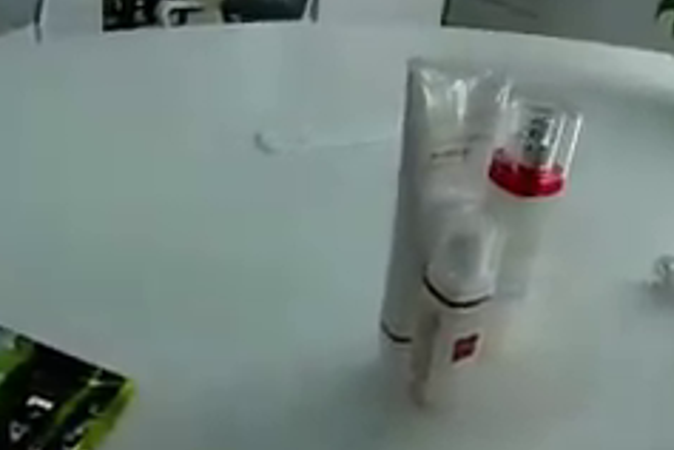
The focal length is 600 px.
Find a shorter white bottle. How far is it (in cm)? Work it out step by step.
Position in the image: (464, 257)
Endpoints: (419, 302), (489, 315)
Span in the image = √((489 − 419)² + (315 − 302)²) = 71 px
Actual span ≈ 3.5 cm
Distance = focal length × actual span ÷ span in the image = 600 × 3.5 ÷ 71 = 29.6 cm
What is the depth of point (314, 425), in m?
0.310
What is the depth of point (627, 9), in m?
2.727
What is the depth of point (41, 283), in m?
0.358
